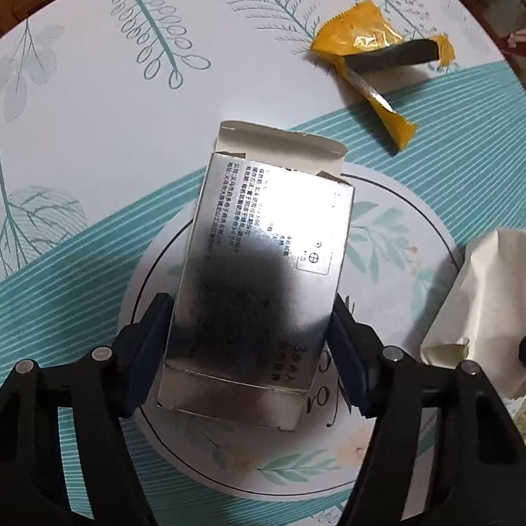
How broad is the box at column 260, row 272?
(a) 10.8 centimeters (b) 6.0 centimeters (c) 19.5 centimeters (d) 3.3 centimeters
b

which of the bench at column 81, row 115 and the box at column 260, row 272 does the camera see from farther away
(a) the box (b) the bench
b

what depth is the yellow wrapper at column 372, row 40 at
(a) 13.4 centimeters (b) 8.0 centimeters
a

